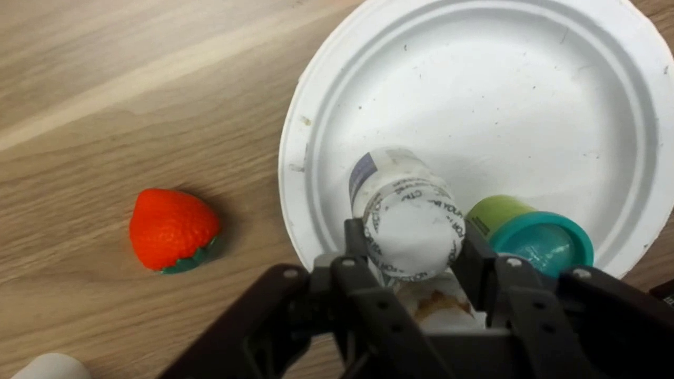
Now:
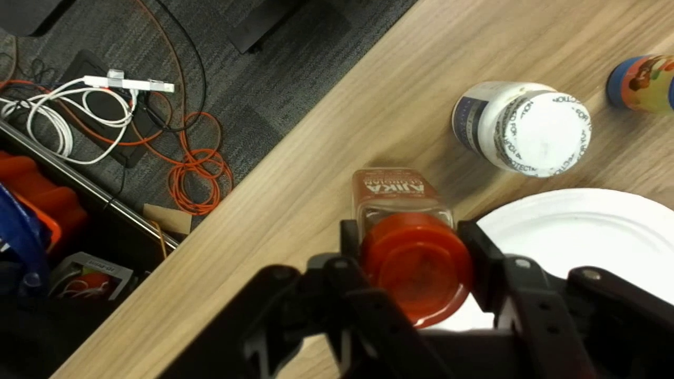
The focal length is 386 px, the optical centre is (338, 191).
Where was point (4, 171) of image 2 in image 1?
out of view
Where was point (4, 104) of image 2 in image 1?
out of view
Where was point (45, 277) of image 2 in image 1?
out of view
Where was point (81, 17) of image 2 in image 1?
out of view
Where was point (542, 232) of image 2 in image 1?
[499, 45]
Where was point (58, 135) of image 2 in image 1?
out of view
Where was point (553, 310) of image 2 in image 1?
on the gripper
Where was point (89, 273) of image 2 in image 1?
out of view
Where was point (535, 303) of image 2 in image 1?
on the gripper
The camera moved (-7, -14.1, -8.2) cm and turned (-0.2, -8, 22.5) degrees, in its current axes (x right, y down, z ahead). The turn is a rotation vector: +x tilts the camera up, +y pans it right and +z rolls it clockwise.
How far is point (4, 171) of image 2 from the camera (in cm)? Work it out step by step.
Same point in image 1: out of view, so can't triangulate
Depth by eye ≈ 115.9 cm
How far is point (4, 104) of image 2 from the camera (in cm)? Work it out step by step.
Same point in image 1: out of view, so can't triangulate
Depth by eye ≈ 133.4 cm
